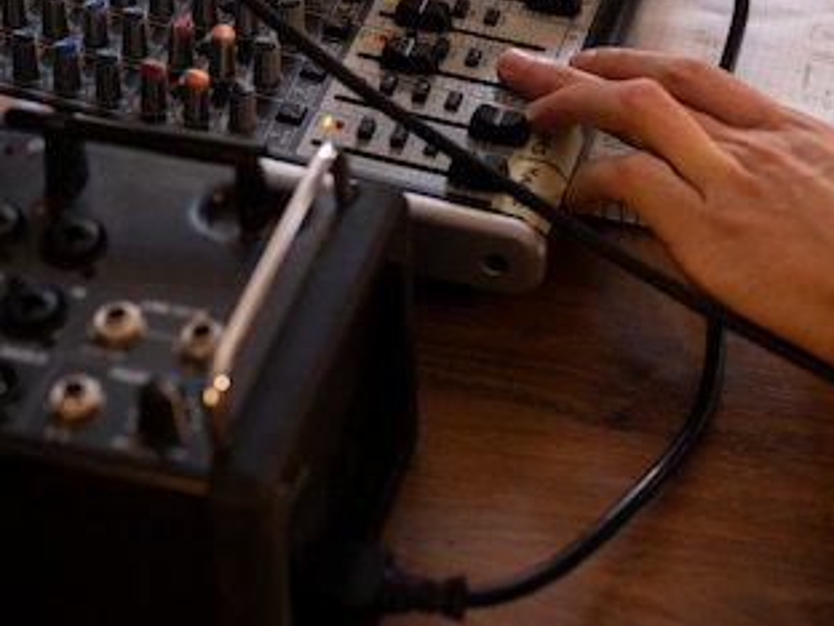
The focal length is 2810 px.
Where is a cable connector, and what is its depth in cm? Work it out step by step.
Location: (380, 587)
Edge pixels: (314, 576), (466, 603)
Size in pixels = √((466 − 314)² + (603 − 576)²) = 154 px
Physical size ≈ 4.5 cm
Distance = focal length × physical size / size in pixels = 2810 × 4.5 / 154 = 82.1 cm
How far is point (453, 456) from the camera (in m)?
0.889
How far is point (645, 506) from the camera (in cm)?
87.7
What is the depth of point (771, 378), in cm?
91.7
